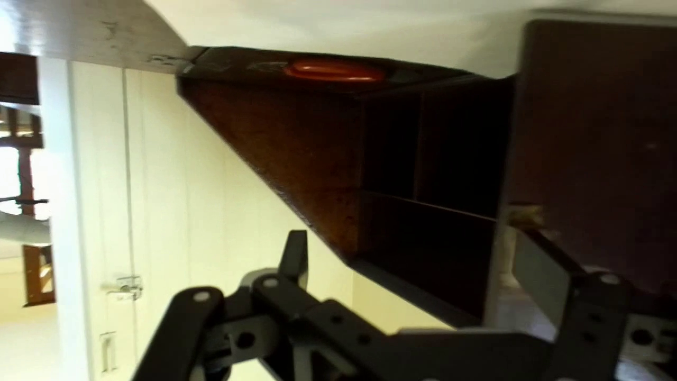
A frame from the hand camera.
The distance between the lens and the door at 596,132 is 8 inches.
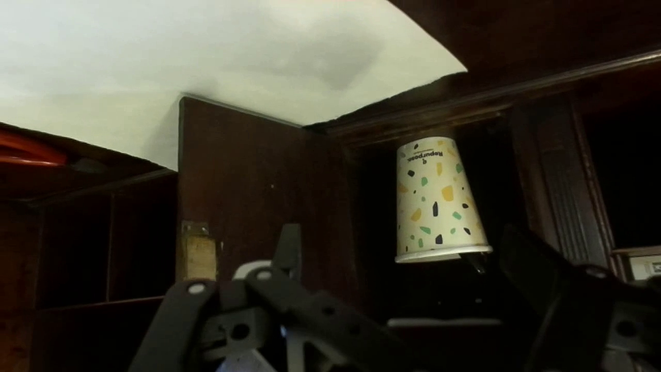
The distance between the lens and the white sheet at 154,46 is 9 inches.
